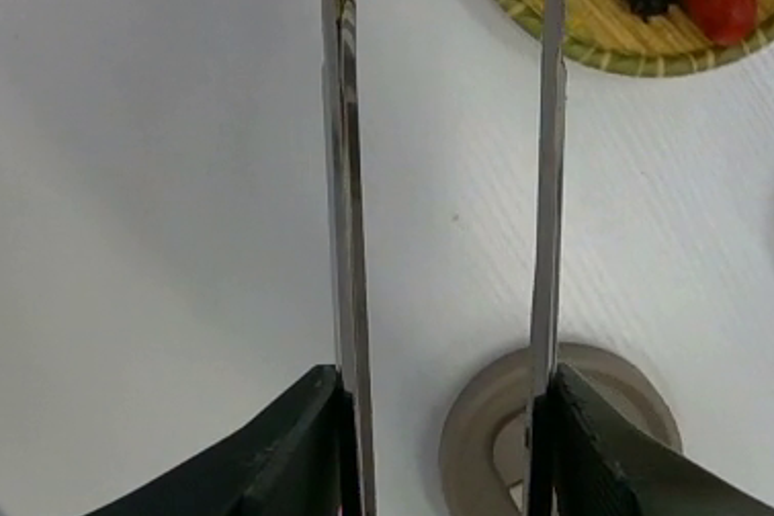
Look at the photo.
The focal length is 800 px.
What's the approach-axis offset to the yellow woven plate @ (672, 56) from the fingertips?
0.207 m
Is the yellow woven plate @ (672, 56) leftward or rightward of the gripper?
right
